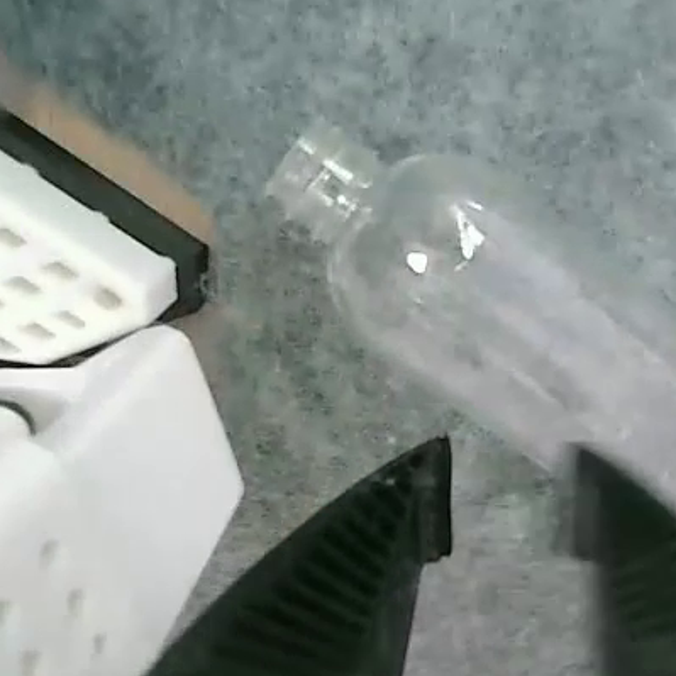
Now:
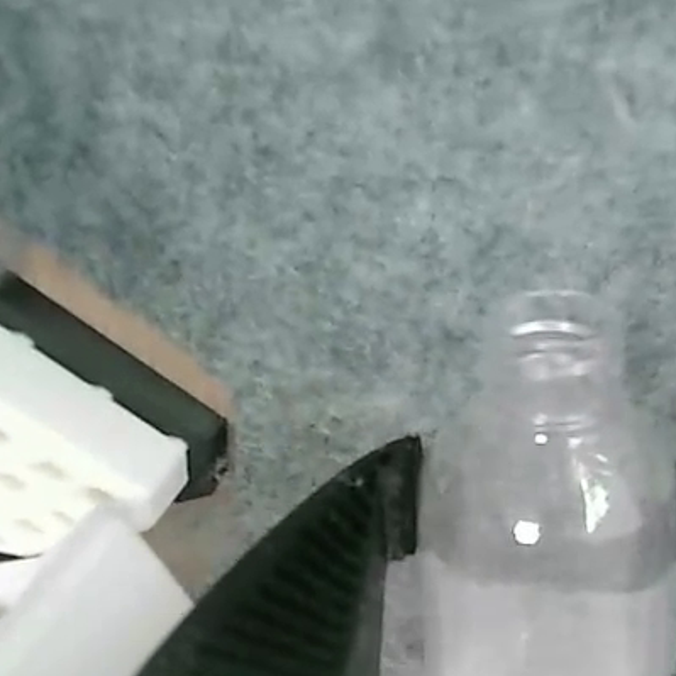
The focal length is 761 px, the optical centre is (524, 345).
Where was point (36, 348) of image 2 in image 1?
[41, 176]
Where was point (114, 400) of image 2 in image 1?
[111, 223]
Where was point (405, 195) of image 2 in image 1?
[351, 13]
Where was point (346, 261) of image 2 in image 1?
[305, 77]
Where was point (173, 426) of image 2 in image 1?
[163, 246]
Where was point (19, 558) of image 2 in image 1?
[34, 365]
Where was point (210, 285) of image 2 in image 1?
[191, 108]
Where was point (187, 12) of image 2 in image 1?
out of view
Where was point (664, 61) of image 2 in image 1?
out of view
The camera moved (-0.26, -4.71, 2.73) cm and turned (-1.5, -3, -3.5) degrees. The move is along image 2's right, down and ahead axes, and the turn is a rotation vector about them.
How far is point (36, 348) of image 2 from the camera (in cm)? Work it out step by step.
In image 1: (41, 176)
Lens distortion: small
Corrected for the turn = (41, 176) rotated by (1.5, 3, 3.5) degrees = (104, 133)
Shift in y = 133 - 348 = -215 px
Pixels from centre = 133 - 345 = -212 px
Depth = (focal length * move down - pixels from centre * move ahead) / shift = (761 * (-4.71) - (-212) * 2.73) / (-215) = (-3584.31 - (-578.76)) / (-215) = -3005.55 / (-215) = 14.0 cm
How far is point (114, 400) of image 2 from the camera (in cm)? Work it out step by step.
In image 1: (111, 223)
Lens distortion: small
Corrected for the turn = (111, 223) rotated by (1.5, 3, 3.5) degrees = (168, 183)
Shift in y = 183 - 400 = -217 px
Pixels from centre = 183 - 345 = -162 px
Depth = (focal length * move down - pixels from centre * move ahead) / shift = (761 * (-4.71) - (-162) * 2.73) / (-217) = (-3584.31 - (-442.26)) / (-217) = -3142.05 / (-217) = 14.5 cm
